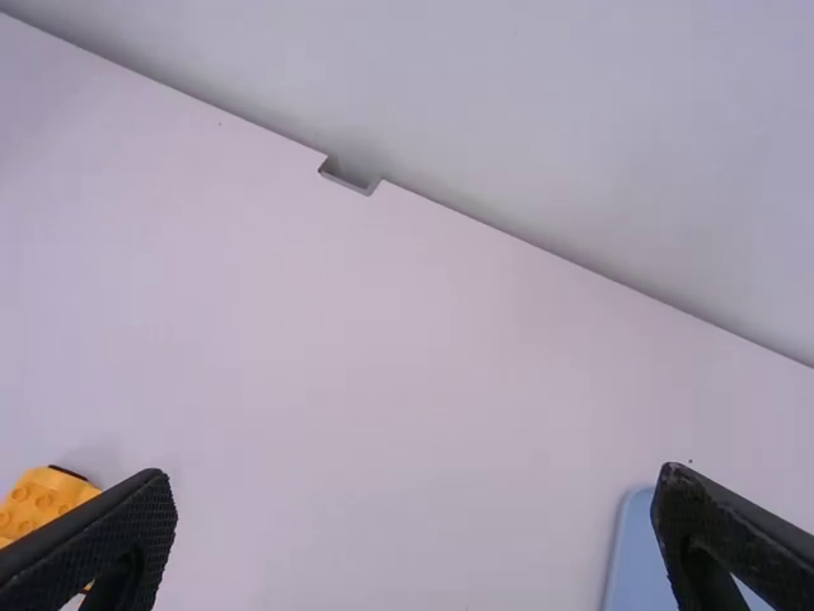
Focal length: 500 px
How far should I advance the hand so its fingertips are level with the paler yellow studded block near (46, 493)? 16.6cm
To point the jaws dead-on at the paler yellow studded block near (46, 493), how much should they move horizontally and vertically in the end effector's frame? 23.7cm to the left; 17.4cm down
